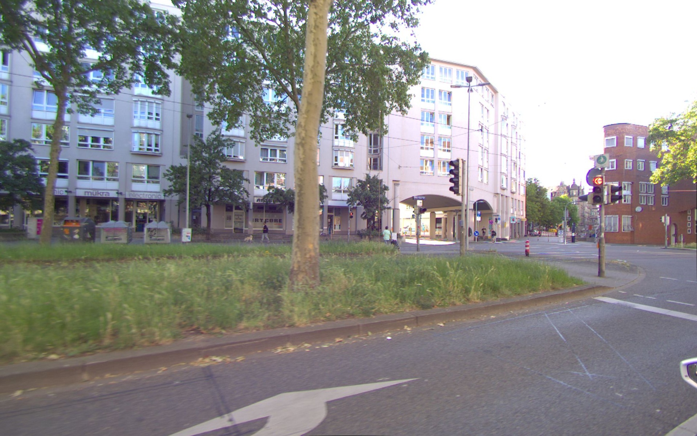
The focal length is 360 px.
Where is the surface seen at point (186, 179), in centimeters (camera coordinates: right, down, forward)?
(-1123, -267, 2433)

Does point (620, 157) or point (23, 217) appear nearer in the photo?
point (23, 217)

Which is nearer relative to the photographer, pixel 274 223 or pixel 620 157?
pixel 274 223

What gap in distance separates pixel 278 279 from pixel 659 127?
51500 mm

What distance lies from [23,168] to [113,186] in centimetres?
732

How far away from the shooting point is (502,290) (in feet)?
22.6

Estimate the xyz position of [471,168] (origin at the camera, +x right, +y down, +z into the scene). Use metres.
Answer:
(14.90, -6.26, 44.26)

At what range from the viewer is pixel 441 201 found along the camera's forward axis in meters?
47.4

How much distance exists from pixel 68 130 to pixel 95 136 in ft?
15.8

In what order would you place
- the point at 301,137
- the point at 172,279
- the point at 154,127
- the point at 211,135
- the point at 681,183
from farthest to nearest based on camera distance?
the point at 681,183
the point at 154,127
the point at 211,135
the point at 301,137
the point at 172,279

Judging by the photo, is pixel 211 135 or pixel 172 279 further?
pixel 211 135

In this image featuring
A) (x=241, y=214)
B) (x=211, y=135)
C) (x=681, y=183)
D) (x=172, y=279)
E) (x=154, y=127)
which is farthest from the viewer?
(x=681, y=183)

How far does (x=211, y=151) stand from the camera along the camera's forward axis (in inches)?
1139

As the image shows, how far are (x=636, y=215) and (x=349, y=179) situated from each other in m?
47.6

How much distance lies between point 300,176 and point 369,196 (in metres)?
26.8

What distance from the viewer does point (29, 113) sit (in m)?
29.2

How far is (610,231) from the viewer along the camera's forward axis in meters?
54.7

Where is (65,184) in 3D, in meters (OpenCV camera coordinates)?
(-23.94, -2.93, 29.98)

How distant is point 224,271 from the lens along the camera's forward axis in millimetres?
6113

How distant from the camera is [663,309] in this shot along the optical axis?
6.52m

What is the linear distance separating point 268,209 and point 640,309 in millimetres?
37459

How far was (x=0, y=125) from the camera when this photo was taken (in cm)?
2856

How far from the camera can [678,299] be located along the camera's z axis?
24.3 ft
